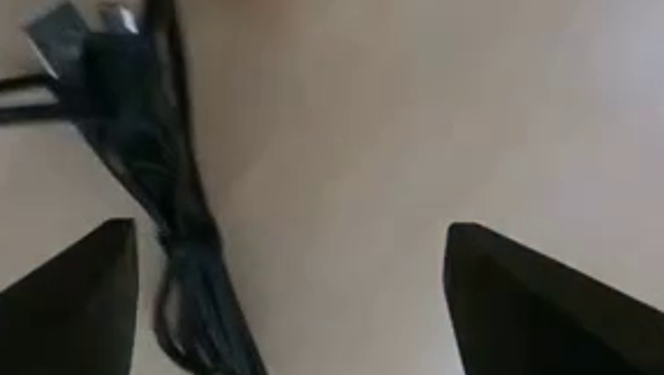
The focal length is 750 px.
**Has the surface at 510,297 got more than 0.04 metres of space between it and the camera? Answer yes or no.**
Yes

**What is the distance between the surface at 75,63 and the surface at 547,237, measured point to point?**
0.138 metres or so.

**distance the surface at 540,96 and the surface at 630,59**
Estimated: 0.025 metres.

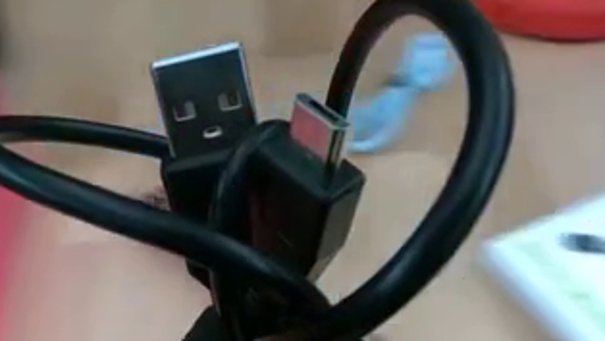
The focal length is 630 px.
**Has the surface at 503,187 got more than 0.2 metres of space between it and the camera? Answer yes or no.**
Yes

**What is the distance between the surface at 118,68 and the surface at 553,39, measured point to point?**
0.295 metres or so.

**distance the surface at 62,193 and the surface at 131,324**
Estimated: 0.225 metres.

